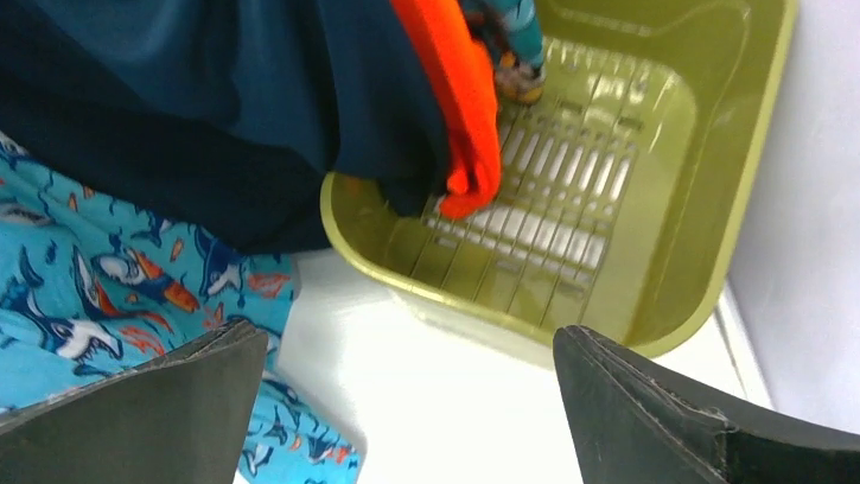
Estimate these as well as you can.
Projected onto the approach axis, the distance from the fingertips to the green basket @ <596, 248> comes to 24.6 centimetres.
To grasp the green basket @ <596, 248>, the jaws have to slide right.
